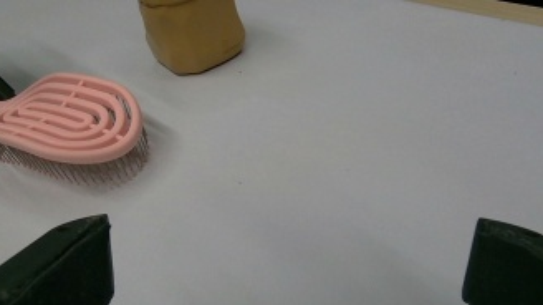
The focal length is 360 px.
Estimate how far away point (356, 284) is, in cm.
16.6
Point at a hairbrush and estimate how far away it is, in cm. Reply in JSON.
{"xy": [67, 111], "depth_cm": 23.6}
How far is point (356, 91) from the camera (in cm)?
26.4
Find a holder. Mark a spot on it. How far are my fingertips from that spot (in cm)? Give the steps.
Where the fingertips would meet: pixel (279, 219), depth ≈ 11.2 cm
Holder: pixel (191, 29), depth ≈ 27.7 cm
Forward = object depth - fingertip depth = 27.7 - 11.2 = 16.5 cm
Right of the fingertips ≈ -5.5 cm
Down from the fingertips ≈ -13.8 cm
Straight-line distance = sqrt(forward^2 + right^2 + down^2) = sqrt(16.5^2 + (-5.5)^2 + (-13.8)^2) = 22.2 cm
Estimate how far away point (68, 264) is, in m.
0.070
